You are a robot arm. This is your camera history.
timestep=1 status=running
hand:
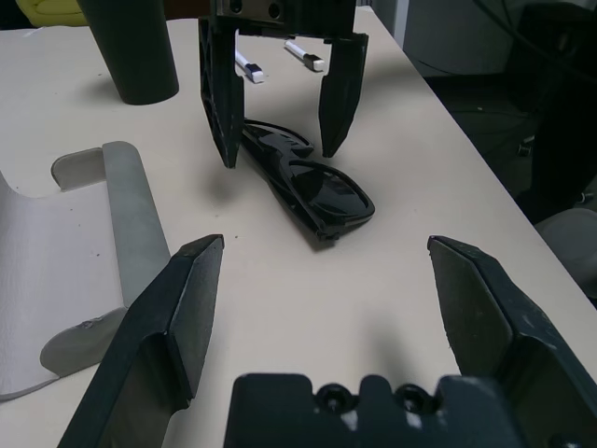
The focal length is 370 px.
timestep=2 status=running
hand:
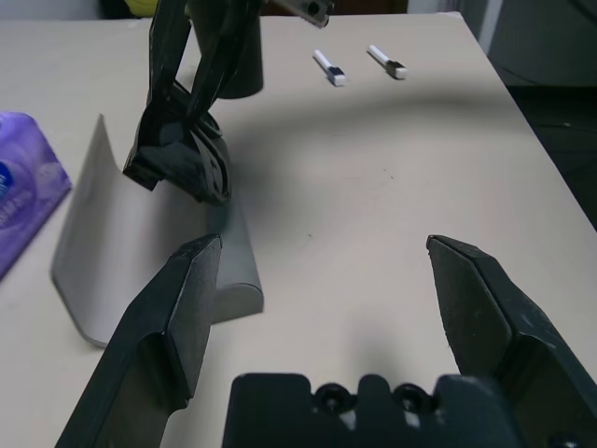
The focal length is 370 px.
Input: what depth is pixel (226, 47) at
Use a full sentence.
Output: From the lens, pixel (226, 47) is about 182 millimeters away.
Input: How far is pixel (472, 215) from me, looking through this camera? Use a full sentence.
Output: The distance from the camera to pixel (472, 215) is 242 millimeters.
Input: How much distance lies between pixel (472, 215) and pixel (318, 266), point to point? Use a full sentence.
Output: The real-world distance between pixel (472, 215) and pixel (318, 266) is approximately 111 millimeters.
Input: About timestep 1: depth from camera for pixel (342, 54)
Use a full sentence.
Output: Looking through the camera, pixel (342, 54) is about 227 millimeters away.
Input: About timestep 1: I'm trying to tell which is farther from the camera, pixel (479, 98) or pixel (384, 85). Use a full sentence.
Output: Between pixel (479, 98) and pixel (384, 85), the greater distance from the camera belongs to pixel (479, 98).
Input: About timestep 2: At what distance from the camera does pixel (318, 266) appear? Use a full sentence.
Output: Pixel (318, 266) appears at a camera distance of 216 millimeters.
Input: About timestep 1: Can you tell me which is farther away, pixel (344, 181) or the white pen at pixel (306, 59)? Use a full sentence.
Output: Of pixel (344, 181) and the white pen at pixel (306, 59), the one sitting further away is the white pen at pixel (306, 59).
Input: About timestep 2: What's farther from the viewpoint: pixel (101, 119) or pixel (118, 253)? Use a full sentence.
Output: Out of pixel (101, 119) and pixel (118, 253), the one further from the camera is pixel (101, 119).
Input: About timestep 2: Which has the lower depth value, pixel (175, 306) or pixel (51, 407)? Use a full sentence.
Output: Checking pixel (175, 306) against pixel (51, 407), the one with less depth is pixel (175, 306).
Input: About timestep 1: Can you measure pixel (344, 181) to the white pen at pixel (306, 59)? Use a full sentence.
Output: Pixel (344, 181) and the white pen at pixel (306, 59) sit about 277 millimeters from each other.
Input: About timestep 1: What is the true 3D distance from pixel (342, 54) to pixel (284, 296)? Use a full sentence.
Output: The straight-line distance between pixel (342, 54) and pixel (284, 296) is 152 millimeters.
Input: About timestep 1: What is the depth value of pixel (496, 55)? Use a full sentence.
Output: The range from the camera to pixel (496, 55) is 2183 millimeters.
